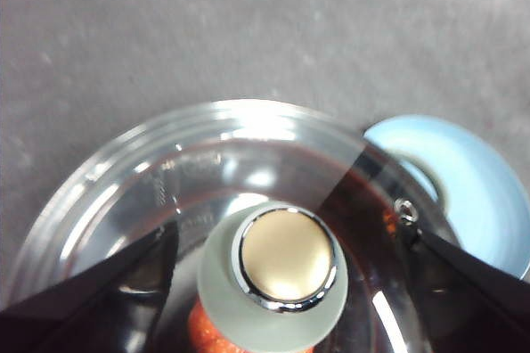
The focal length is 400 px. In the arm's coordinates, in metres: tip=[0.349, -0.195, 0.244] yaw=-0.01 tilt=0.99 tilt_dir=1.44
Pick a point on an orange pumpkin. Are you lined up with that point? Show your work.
Orange pumpkin: pixel (215, 350)
Where the gripper would land if lowered straight down: (270, 272)
Gap right in the picture: about -0.018 m
Gap up in the picture: about -0.013 m
Picture right, in the arm's axes = (cos(yaw), sin(yaw)) = (cos(-0.01), sin(-0.01)) = (1.000, -0.010)
Picture up, in the arm's axes = (-sin(yaw), cos(yaw)) = (0.010, 1.000)
Move = gap right * picture right + gap up * picture up = -0.018 * (1.000, -0.010) + (-0.013) * (0.010, 1.000) = (-0.018, -0.013) m
Goal = tip + move = (0.349, -0.195) + (-0.018, -0.013) = (0.331, -0.208) m
Length of the move = sqrt((-0.018)^2 + (-0.013)^2) = 0.022 m
Lined up (within 0.02 m)? 0.022 >= 0.02, so no
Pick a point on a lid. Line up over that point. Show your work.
Lid: pixel (224, 168)
Where the gripper would land if lowered straight down: (270, 272)
Gap right in the picture: about -0.024 m
Gap up in the picture: about 0.101 m
Picture right, in the arm's axes = (cos(yaw), sin(yaw)) = (cos(-0.01), sin(-0.01)) = (1.000, -0.010)
Picture up, in the arm's axes = (-sin(yaw), cos(yaw)) = (0.010, 1.000)
Move = gap right * picture right + gap up * picture up = -0.024 * (1.000, -0.010) + 0.101 * (0.010, 1.000) = (-0.023, 0.101) m
Goal = tip + move = (0.349, -0.195) + (-0.023, 0.101) = (0.326, -0.094) m
Length of the move = sqrt((-0.023)^2 + 0.101^2) = 0.104 m
Lined up before the move (within 0.02 m)? 0.104 >= 0.02, so no
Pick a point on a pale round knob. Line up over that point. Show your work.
Pale round knob: pixel (286, 248)
Where the gripper would land if lowered straight down: (270, 272)
Gap right in the picture: about 0.006 m
Gap up in the picture: about 0.010 m
Picture right, in the arm's axes = (cos(yaw), sin(yaw)) = (cos(-0.01), sin(-0.01)) = (1.000, -0.010)
Picture up, in the arm's axes = (-sin(yaw), cos(yaw)) = (0.010, 1.000)
Move = gap right * picture right + gap up * picture up = 0.006 * (1.000, -0.010) + 0.010 * (0.010, 1.000) = (0.006, 0.010) m
Goal = tip + move = (0.349, -0.195) + (0.006, 0.010) = (0.355, -0.185) m
Length of the move = sqrt(0.006^2 + 0.010^2) = 0.012 m
Lined up before the move (within 0.02 m)? 0.012 < 0.02, so yes
